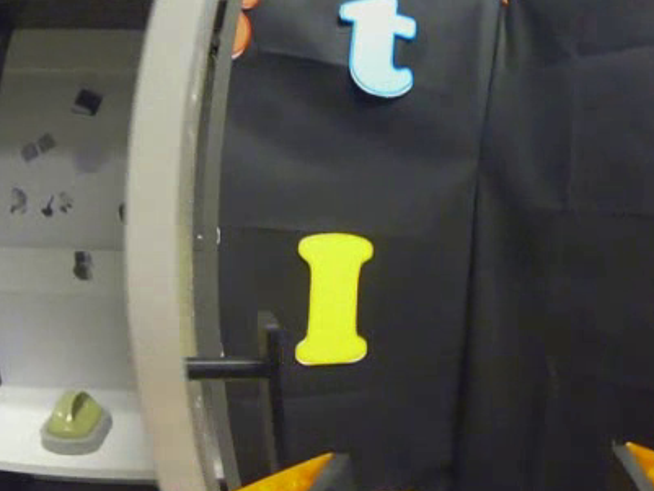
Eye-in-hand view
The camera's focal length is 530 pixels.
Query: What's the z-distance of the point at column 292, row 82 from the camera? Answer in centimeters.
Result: around 112.4 cm
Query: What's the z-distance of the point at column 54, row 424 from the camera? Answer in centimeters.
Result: around 56.2 cm
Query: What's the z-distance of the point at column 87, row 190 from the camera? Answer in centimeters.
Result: around 73.5 cm
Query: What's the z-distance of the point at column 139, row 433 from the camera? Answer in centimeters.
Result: around 59.8 cm
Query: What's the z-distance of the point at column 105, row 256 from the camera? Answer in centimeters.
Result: around 73.7 cm
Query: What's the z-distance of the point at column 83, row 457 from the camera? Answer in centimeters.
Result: around 51.0 cm
